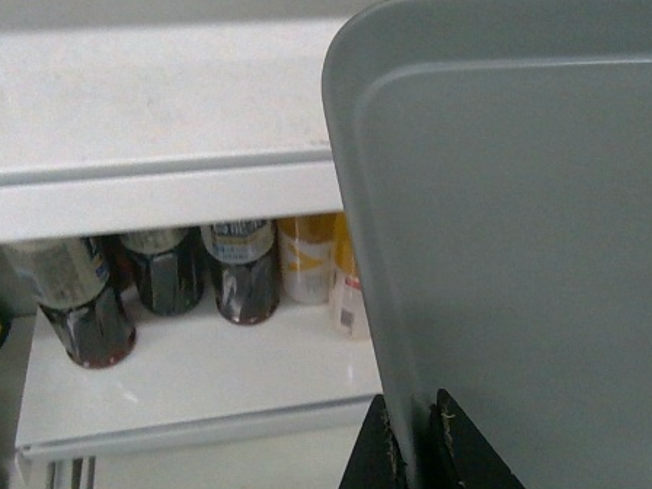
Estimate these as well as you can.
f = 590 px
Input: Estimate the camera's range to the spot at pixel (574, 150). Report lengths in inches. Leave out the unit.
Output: 5.7
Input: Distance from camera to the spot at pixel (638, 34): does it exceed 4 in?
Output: Yes
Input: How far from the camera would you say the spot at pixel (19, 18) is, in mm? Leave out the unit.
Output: 403
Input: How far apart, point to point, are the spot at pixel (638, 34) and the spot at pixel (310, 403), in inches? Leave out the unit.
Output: 18.7
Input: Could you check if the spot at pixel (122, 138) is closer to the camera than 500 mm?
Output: Yes
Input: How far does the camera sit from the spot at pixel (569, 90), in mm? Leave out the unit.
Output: 157
